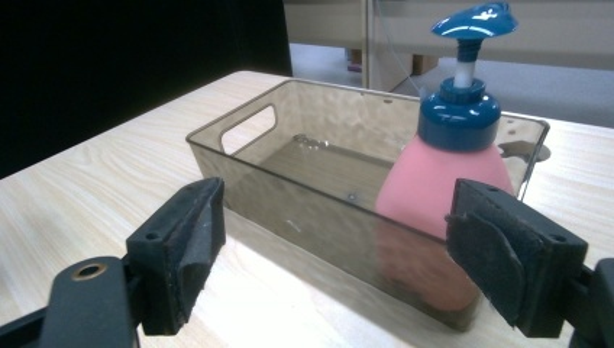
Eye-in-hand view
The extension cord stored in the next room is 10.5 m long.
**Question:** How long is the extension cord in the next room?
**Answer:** 10.5 m long

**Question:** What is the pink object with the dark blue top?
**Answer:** It is a pump dispenser bottle.

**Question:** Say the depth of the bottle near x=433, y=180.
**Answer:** 161 mm, roughly.

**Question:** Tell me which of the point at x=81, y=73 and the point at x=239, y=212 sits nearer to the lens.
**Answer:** The closer one is the point at x=239, y=212.

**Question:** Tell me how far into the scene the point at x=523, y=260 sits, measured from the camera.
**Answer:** Close to 70 mm.

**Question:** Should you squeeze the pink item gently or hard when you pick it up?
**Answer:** Gently

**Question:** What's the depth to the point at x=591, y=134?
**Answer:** It's about 352 mm away.

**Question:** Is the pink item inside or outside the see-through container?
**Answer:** Inside

